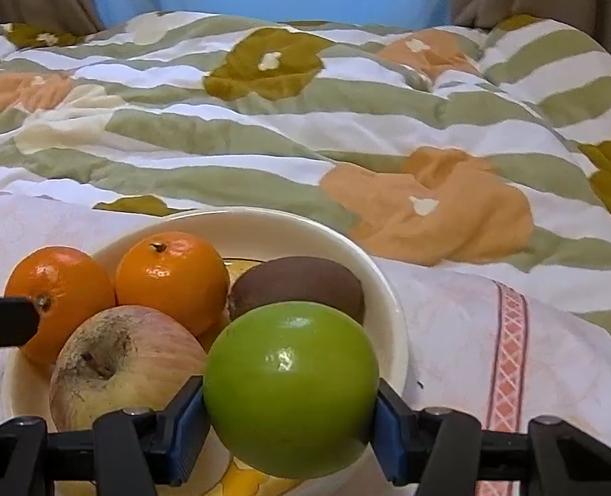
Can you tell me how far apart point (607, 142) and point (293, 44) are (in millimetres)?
598

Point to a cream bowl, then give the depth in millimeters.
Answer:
[384,286], 247 millimeters

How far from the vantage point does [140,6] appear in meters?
1.48

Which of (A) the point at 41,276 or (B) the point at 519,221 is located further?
(B) the point at 519,221

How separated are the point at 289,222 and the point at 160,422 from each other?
197 millimetres

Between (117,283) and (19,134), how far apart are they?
0.82 meters

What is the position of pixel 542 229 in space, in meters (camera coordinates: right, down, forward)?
(0.289, -0.025, 0.570)

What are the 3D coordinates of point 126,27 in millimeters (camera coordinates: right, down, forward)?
(-499, -634, 1281)

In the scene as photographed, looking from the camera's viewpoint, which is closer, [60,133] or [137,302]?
[137,302]

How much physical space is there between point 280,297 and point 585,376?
0.16m

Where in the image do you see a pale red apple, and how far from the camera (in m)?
[124, 363], 0.178 m

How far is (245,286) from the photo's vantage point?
0.813ft

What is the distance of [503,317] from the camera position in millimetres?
264

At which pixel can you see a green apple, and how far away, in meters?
(291, 390), 0.113 meters

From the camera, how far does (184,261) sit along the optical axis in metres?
0.24

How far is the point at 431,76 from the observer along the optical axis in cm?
92.4

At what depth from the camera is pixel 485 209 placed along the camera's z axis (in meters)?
0.60

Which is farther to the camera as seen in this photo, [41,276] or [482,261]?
[482,261]

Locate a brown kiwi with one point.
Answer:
[300, 286]

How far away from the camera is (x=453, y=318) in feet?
0.88

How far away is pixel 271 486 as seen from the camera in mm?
198
